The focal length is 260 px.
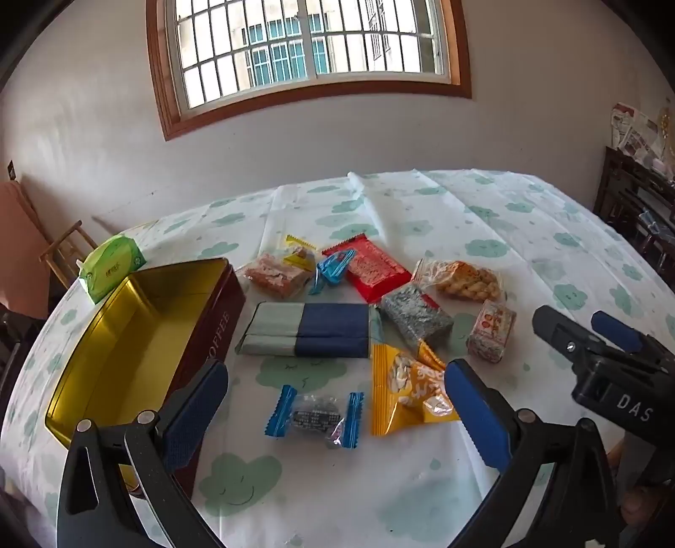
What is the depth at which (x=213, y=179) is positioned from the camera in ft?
3.662

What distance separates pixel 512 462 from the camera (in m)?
0.044

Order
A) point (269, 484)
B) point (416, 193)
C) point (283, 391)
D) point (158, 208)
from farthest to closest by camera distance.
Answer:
point (158, 208), point (416, 193), point (283, 391), point (269, 484)

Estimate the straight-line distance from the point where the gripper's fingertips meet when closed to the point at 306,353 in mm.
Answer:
77

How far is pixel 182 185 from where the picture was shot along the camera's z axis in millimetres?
1107

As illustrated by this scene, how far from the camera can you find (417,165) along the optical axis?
1.157m

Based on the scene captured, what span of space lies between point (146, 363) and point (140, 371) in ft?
0.040

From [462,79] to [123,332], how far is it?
4.990ft

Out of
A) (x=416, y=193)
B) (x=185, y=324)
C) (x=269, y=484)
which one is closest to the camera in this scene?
(x=269, y=484)

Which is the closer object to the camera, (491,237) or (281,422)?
(281,422)

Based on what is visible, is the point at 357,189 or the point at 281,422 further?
the point at 357,189

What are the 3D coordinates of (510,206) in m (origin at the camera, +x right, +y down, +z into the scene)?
(0.328, -0.150, 0.394)

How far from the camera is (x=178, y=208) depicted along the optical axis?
1178 millimetres

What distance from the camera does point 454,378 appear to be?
0.095 meters

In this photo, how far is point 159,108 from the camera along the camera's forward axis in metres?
0.818

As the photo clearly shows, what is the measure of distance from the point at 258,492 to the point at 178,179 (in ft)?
4.620

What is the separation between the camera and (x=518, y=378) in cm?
16.3

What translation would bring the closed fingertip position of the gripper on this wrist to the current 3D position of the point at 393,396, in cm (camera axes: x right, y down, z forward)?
(3.7, 3.7, 2.4)

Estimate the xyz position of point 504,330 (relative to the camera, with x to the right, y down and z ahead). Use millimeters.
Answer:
(135, 35, 175)

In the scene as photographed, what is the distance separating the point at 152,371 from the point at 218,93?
1.454 meters

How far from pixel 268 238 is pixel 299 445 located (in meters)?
0.296

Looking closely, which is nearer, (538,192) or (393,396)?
(393,396)

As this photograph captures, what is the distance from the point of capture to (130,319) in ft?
0.871

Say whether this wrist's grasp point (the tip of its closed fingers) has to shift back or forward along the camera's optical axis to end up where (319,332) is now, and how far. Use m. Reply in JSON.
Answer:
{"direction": "forward", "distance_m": 0.079}

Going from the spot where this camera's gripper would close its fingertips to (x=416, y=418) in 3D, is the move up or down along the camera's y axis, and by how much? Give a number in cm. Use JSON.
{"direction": "down", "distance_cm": 5.2}

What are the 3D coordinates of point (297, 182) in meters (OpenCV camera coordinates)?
(-0.190, -0.502, 1.175)

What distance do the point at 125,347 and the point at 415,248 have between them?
0.382 meters
